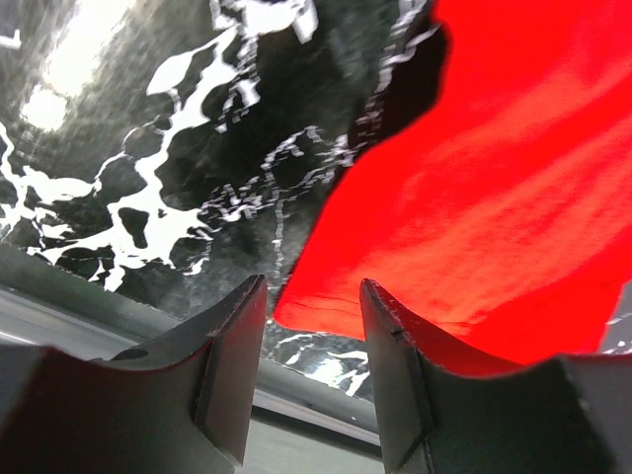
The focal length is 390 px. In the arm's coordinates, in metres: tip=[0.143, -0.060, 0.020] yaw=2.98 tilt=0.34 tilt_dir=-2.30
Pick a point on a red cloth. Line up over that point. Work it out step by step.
Red cloth: pixel (488, 214)
Spot straight below the gripper: (306, 269)
Error right in the picture ≈ 0.078 m
Error up in the picture ≈ 0.020 m
Picture right, in the arm's axes = (cos(yaw), sin(yaw)) = (cos(2.98), sin(2.98)) = (-0.987, 0.161)
Picture up, in the arm's axes = (-sin(yaw), cos(yaw)) = (-0.161, -0.987)
Move = error right × picture right + error up × picture up = 0.078 × (-0.987, 0.161) + 0.020 × (-0.161, -0.987) = (-0.080, -0.007) m
Target = tip + move = (0.143, -0.060) + (-0.080, -0.007) = (0.063, -0.067) m
Length of the move = √((-0.080)² + (-0.007)²) = 0.080 m
Lined up before the move (within 0.02 m)? 0.080 ≥ 0.02, so no
